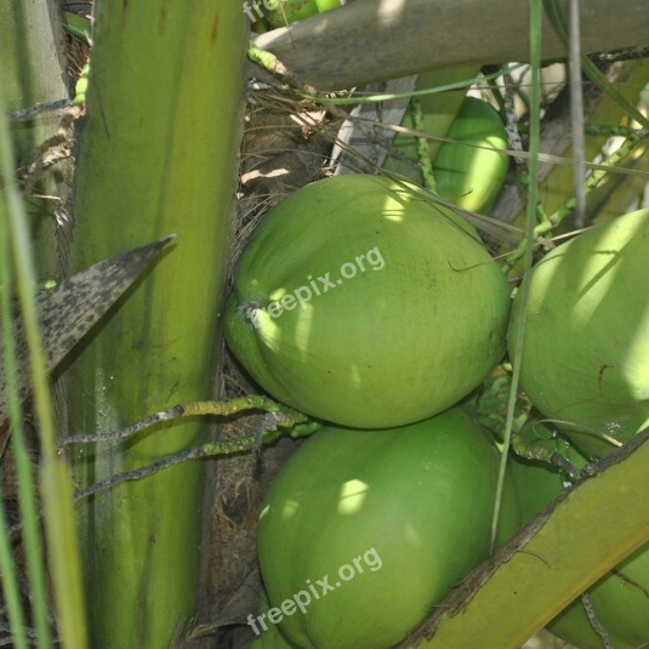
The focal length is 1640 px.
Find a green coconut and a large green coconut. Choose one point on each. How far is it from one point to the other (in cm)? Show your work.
Green coconut: pixel (643, 318), depth ≈ 123.2 cm
Large green coconut: pixel (368, 303), depth ≈ 126.5 cm
Offset in the image plane ≈ 20.7 cm
Depth offset = 126.5 - 123.2 = 3.3 cm
Total distance = √(offset in the image plane² + depth offset²) = √(20.7² + 3.3²) = 21.0 cm
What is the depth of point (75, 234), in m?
1.230
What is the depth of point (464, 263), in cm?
131.5
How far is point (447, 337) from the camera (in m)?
1.288
